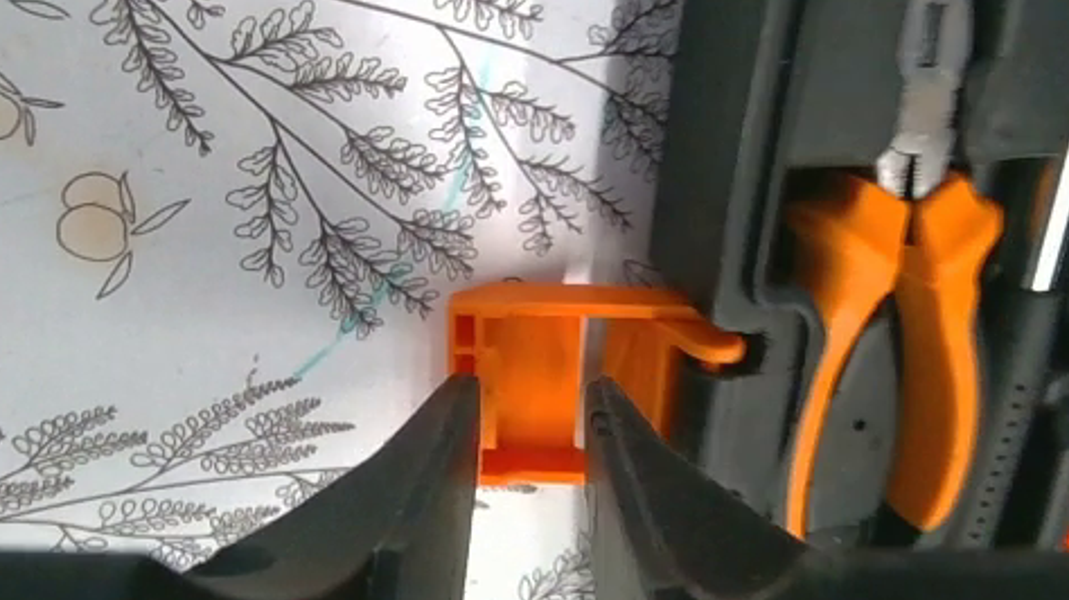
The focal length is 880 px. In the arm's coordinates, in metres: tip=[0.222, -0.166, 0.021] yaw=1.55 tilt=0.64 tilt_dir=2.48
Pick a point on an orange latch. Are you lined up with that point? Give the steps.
Orange latch: at (515, 334)
Spot straight below the gripper: (501, 363)
Error right in the picture ≈ 0.003 m
Error up in the picture ≈ 0.005 m
Picture right, in the arm's axes = (cos(yaw), sin(yaw)) = (cos(1.55), sin(1.55)) = (0.021, 1.000)
Picture up, in the arm's axes = (-sin(yaw), cos(yaw)) = (-1.000, 0.021)
Move = error right * picture right + error up * picture up = 0.003 * (0.021, 1.000) + 0.005 * (-1.000, 0.021) = (-0.005, 0.003) m
Target = tip + move = (0.222, -0.166) + (-0.005, 0.003) = (0.217, -0.163) m
Distance to move = sqrt((-0.005)^2 + 0.003^2) = 0.006 m
Lined up (within 0.02 m)? 0.006 < 0.02, so yes
